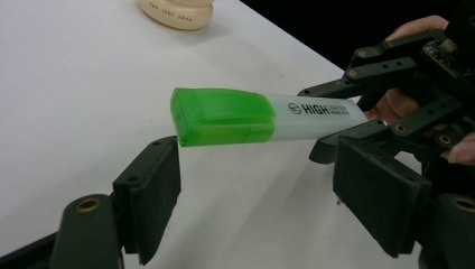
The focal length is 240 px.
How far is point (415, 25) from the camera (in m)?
0.18
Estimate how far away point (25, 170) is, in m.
0.15
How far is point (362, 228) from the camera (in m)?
0.22
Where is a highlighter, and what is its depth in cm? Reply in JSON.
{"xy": [222, 116], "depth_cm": 10.5}
